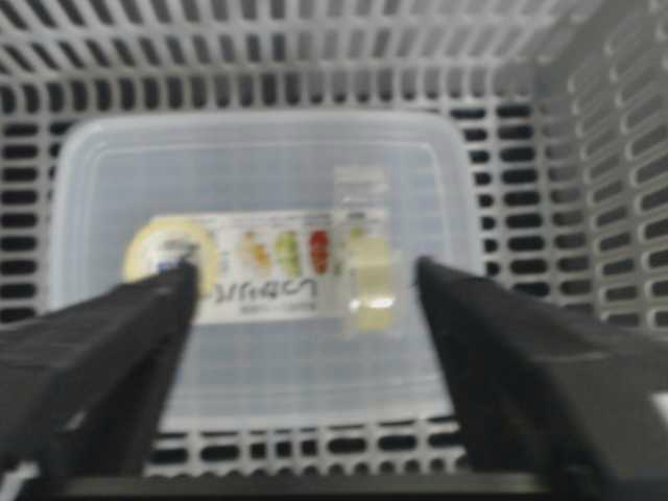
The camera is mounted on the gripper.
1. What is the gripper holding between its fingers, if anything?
The gripper doesn't appear to be holding anything, as its dark fingers are spread apart.
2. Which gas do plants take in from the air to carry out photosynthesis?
Plants take in carbon dioxide for photosynthesis.
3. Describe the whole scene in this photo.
A gray slotted basket is seen from above with a translucent plastic container or lid inside it. A white label with Japanese writing and colorful pictures, a round yellow-edged shape and a clear strip with a yellow section are visible on or through the plastic. Two blurry dark gripper fingers reach in from the lower left and right.
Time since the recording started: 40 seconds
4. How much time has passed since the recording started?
40 seconds
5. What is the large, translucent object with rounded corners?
It is a translucent plastic container or lid.
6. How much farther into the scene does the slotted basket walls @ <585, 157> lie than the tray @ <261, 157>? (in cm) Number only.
6.6
